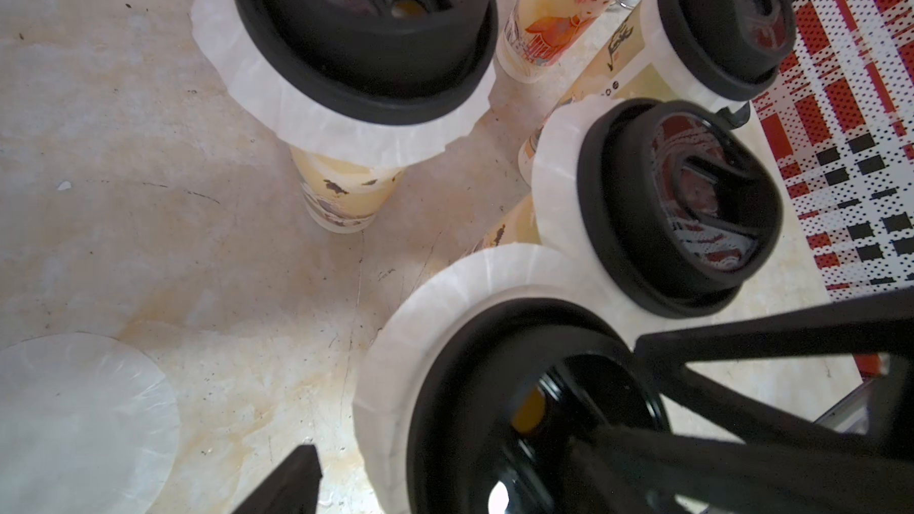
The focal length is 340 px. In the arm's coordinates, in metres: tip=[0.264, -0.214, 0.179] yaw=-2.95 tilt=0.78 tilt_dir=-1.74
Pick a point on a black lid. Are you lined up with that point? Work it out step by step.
Black lid: pixel (473, 388)
Where the gripper would land if lowered straight down: (438, 461)
Error right in the image ≈ 0.006 m
Error up in the image ≈ 0.018 m
Image right, in the arm's axes = (cos(yaw), sin(yaw)) = (cos(-2.95), sin(-2.95)) = (-0.982, -0.190)
Image up, in the arm's axes = (-sin(yaw), cos(yaw)) = (0.190, -0.982)
Move = error right × image right + error up × image up = 0.006 × (-0.982, -0.190) + 0.018 × (0.190, -0.982) = (-0.002, -0.019) m
Goal = tip + move = (0.264, -0.214) + (-0.002, -0.019) = (0.262, -0.233) m
Distance to move = √((-0.002)² + (-0.019)²) = 0.019 m
Lined up (within 0.02 m)? 0.019 < 0.02, so yes
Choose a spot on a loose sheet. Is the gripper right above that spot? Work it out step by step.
Loose sheet: pixel (51, 452)
Where the gripper would land if lowered straight down: (438, 461)
Error right in the image ≈ -0.172 m
Error up in the image ≈ -0.020 m, ignoring height (the point only appears above the landing spot because of the viewpoint)
Image right, in the arm's axes = (cos(yaw), sin(yaw)) = (cos(-2.95), sin(-2.95)) = (-0.982, -0.190)
Image up, in the arm's axes = (-sin(yaw), cos(yaw)) = (0.190, -0.982)
Move = error right × image right + error up × image up = -0.172 × (-0.982, -0.190) + (-0.020) × (0.190, -0.982) = (0.165, 0.052) m
Goal = tip + move = (0.264, -0.214) + (0.165, 0.052) = (0.429, -0.162) m
Distance to move = √(0.165² + 0.052²) = 0.173 m
Lined up (within 0.02 m)? 0.173 ≥ 0.02, so no
